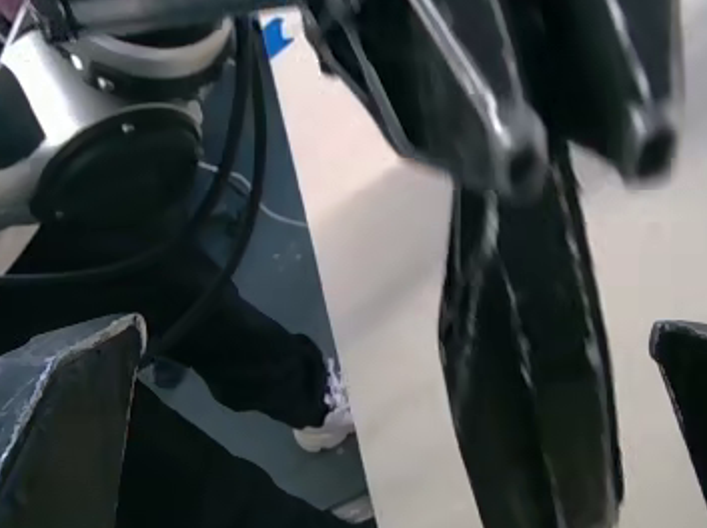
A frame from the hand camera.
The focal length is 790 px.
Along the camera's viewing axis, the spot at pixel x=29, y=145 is 268 millimetres out.
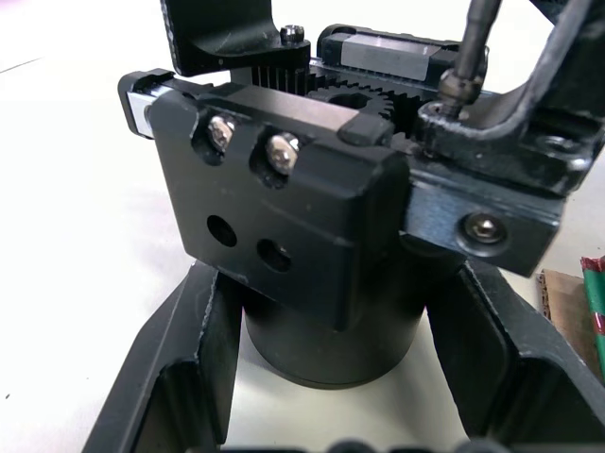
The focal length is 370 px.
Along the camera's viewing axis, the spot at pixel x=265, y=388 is 88 millimetres out.
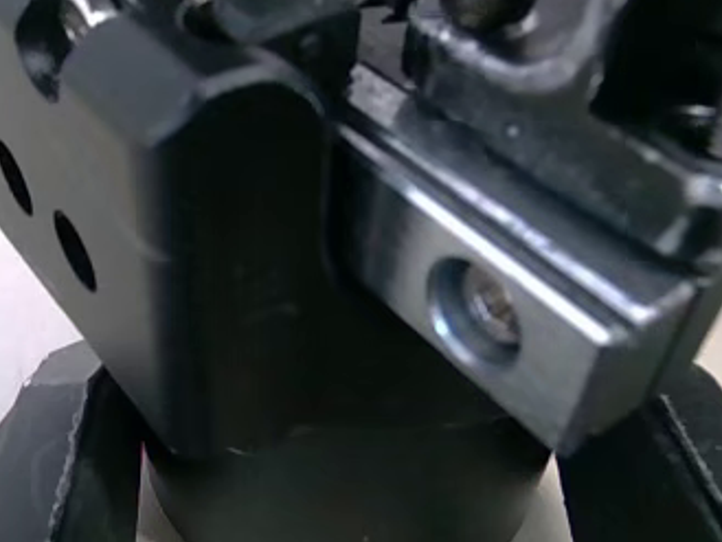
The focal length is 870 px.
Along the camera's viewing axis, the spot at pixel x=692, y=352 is 57 millimetres out.
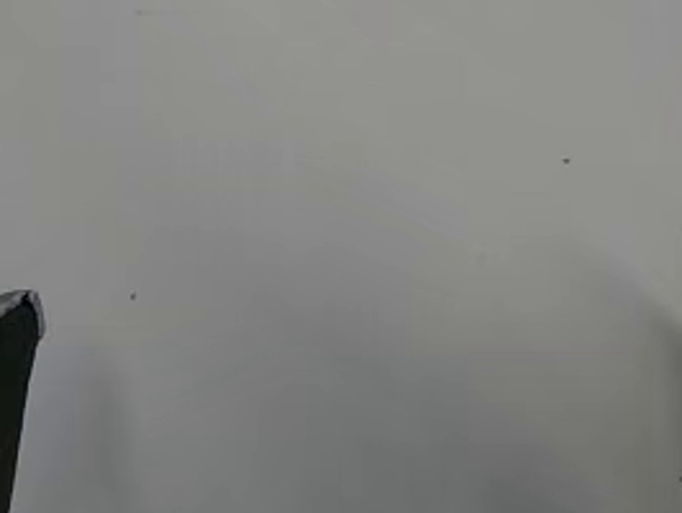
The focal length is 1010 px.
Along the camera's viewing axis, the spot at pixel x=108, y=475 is 130 millimetres out.
